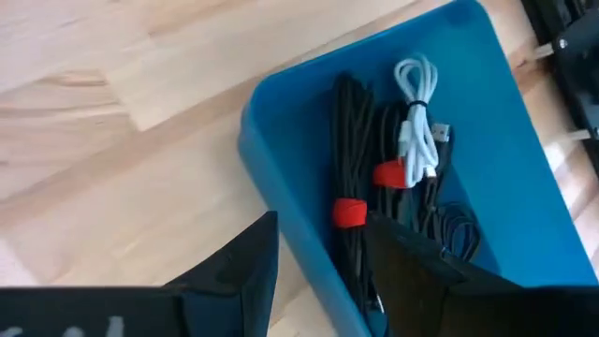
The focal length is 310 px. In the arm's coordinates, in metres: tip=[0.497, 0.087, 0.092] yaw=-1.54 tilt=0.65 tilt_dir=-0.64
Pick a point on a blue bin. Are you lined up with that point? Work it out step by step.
Blue bin: at (280, 202)
Going straight down, the gripper lands at: (251, 218)
Gap right in the image: about 0.006 m
Gap up in the image: about 0.010 m
Image right, in the arm's axes = (cos(yaw), sin(yaw)) = (cos(-1.54), sin(-1.54)) = (0.031, -1.000)
Image up, in the arm's axes = (-sin(yaw), cos(yaw)) = (1.000, 0.031)
Move = gap right * image right + gap up * image up = 0.006 * (0.031, -1.000) + 0.010 * (1.000, 0.031) = (0.010, -0.006) m
Target = tip + move = (0.497, 0.087) + (0.010, -0.006) = (0.507, 0.081) m
Length of the move = sqrt(0.010^2 + (-0.006)^2) = 0.012 m
Lined up (within 0.02 m)? 0.012 < 0.02, so yes
